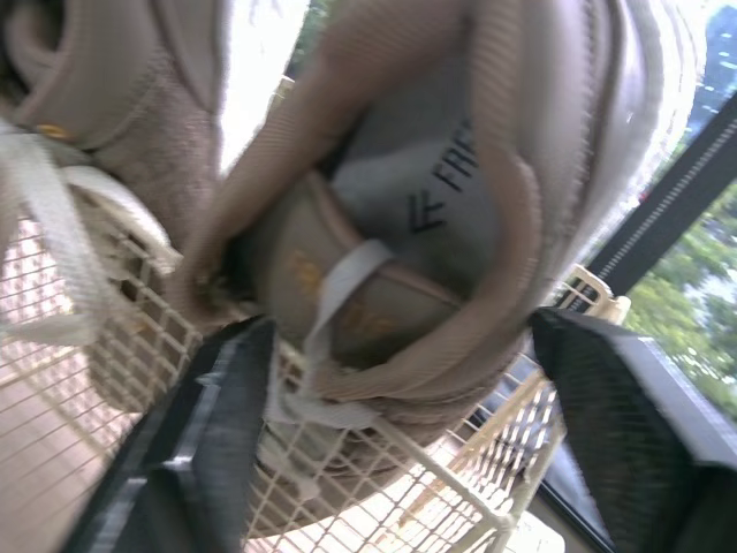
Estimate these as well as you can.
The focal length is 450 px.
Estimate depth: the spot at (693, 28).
Around 98 millimetres.
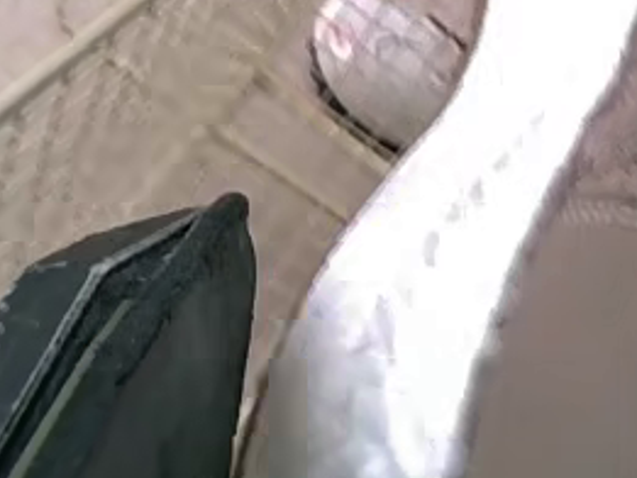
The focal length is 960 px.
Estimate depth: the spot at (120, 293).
Around 78 millimetres.
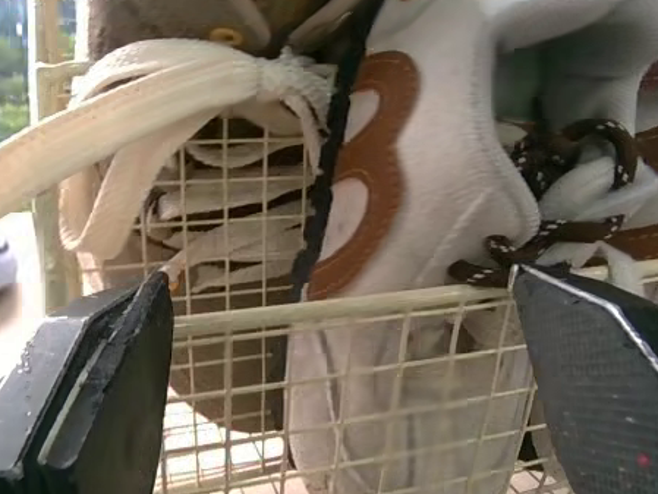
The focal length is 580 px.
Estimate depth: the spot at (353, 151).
Around 142 millimetres.
